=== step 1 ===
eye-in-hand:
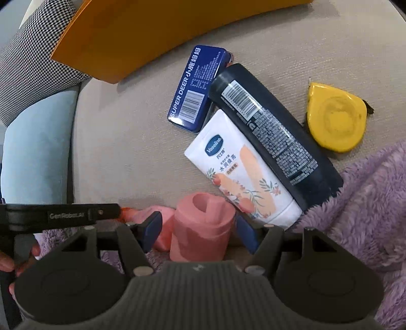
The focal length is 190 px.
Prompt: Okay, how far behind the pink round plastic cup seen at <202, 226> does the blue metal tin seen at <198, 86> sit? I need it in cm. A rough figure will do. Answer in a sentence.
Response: The offset in depth of the blue metal tin seen at <198, 86> relative to the pink round plastic cup seen at <202, 226> is 4 centimeters.

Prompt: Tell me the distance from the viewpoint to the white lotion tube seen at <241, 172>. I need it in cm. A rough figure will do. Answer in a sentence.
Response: The white lotion tube seen at <241, 172> sits 14 centimeters from the camera.

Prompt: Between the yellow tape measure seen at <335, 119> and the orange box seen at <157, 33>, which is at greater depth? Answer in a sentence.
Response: Given the yellow tape measure seen at <335, 119> and the orange box seen at <157, 33>, the farther one from the lens is the orange box.

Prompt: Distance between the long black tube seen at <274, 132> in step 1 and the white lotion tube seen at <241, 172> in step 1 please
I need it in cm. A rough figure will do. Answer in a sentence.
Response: The distance from the long black tube seen at <274, 132> in step 1 to the white lotion tube seen at <241, 172> in step 1 is 4 centimeters.

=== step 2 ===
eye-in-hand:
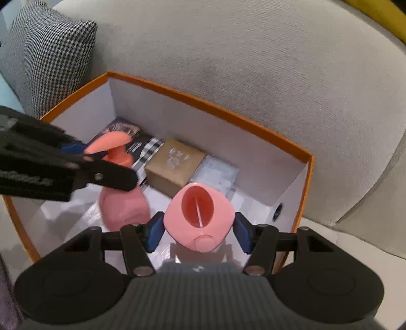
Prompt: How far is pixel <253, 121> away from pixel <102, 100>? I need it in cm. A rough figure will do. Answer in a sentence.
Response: Pixel <102, 100> lies at a distance from pixel <253, 121> of about 23 centimeters.

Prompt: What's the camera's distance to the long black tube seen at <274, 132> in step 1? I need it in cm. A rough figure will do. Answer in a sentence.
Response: The camera depth at the long black tube seen at <274, 132> in step 1 is 13 centimeters.

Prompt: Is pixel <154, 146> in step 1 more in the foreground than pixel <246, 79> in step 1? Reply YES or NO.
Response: NO

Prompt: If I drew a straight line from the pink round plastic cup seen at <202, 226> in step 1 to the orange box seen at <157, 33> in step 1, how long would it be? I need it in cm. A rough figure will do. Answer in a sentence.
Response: The 3D distance between the pink round plastic cup seen at <202, 226> in step 1 and the orange box seen at <157, 33> in step 1 comes to 19 centimeters.

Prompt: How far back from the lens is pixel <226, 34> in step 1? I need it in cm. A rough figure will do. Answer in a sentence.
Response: The picture puts pixel <226, 34> in step 1 at a depth of 17 centimeters.

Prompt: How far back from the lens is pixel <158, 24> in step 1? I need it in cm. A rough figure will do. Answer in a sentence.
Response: Pixel <158, 24> in step 1 lies at roughly 14 centimeters from the camera.

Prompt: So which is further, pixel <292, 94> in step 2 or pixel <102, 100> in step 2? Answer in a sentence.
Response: From the camera's viewpoint, the farther of pixel <292, 94> in step 2 and pixel <102, 100> in step 2 is pixel <102, 100> in step 2.

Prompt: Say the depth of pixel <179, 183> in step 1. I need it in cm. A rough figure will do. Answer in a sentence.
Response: Relative to the camera, pixel <179, 183> in step 1 sits at a depth of 21 centimeters.

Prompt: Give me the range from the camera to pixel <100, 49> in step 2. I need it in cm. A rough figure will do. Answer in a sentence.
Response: Pixel <100, 49> in step 2 lies at roughly 22 centimeters from the camera.

